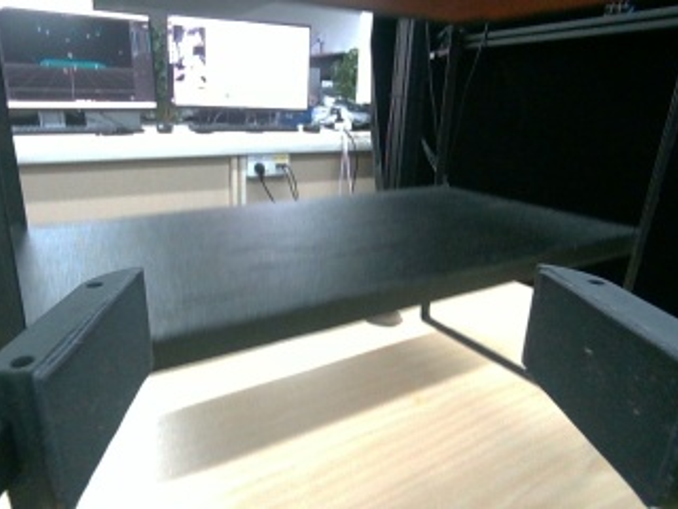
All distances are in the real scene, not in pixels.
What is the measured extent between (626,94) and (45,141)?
145.8cm

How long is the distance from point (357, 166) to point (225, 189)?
61.3 centimetres

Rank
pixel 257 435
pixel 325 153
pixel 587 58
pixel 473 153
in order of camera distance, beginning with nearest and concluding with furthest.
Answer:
1. pixel 257 435
2. pixel 587 58
3. pixel 473 153
4. pixel 325 153

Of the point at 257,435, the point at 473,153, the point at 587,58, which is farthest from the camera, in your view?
the point at 473,153

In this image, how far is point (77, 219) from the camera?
1280 mm

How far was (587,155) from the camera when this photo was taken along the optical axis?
111.2cm

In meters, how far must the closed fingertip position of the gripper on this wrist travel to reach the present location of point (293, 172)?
1.684

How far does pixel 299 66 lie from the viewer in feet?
6.588

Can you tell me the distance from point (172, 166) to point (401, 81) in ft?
2.416

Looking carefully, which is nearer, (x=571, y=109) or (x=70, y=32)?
(x=571, y=109)

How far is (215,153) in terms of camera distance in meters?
1.459

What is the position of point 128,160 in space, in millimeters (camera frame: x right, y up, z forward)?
(-625, 280, 1316)

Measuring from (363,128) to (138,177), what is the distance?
38.55 inches

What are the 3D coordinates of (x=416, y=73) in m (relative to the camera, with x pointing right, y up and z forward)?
(0.220, 0.521, 1.346)

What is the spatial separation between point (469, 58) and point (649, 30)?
1.565 ft

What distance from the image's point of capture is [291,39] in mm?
1958

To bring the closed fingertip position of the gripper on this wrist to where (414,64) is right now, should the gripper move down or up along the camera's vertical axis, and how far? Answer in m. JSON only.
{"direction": "up", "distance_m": 0.548}

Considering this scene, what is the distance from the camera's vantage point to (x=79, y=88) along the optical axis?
5.011 ft

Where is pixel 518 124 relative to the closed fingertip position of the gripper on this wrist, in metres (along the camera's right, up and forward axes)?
(0.474, 0.355, 1.155)

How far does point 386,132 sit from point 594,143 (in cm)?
60.2

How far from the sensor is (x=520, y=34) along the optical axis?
3.976 ft

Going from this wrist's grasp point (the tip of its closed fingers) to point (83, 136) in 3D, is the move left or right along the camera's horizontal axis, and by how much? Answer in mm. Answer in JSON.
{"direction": "left", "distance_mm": 767}

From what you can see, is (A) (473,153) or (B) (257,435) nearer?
(B) (257,435)

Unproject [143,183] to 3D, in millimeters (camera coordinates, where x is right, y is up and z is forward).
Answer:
(-599, 217, 1363)

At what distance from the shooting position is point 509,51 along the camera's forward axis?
125.9 centimetres

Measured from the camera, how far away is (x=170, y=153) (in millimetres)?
1368

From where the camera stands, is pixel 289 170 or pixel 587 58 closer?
pixel 587 58
